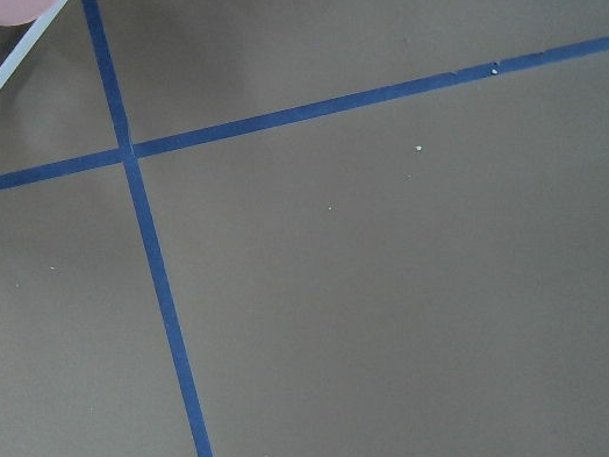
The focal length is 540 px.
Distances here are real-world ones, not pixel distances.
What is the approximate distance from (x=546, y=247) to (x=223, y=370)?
248mm

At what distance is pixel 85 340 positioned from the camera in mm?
360

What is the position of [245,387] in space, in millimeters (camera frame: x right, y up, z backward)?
(-41, -111, -374)

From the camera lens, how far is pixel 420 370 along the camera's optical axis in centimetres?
38.9

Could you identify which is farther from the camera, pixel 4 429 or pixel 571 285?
pixel 571 285

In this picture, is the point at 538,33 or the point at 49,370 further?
the point at 538,33

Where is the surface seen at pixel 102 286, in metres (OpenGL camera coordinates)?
(-0.137, -0.039, -0.360)

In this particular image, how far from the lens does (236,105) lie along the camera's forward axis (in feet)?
1.208

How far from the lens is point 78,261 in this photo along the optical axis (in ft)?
1.174

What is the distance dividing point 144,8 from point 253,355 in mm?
247

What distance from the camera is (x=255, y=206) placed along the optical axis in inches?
14.62

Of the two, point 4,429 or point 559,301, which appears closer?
point 4,429

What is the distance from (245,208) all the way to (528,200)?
203mm

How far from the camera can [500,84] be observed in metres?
0.391

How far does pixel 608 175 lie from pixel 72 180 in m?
0.380

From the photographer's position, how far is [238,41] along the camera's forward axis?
0.367 meters

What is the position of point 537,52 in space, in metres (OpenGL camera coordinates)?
(0.166, 0.126, -0.393)

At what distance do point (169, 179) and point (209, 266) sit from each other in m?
0.066

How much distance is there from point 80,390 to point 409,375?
9.01 inches

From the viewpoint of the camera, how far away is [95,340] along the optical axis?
0.361 m

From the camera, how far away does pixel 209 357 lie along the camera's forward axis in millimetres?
370
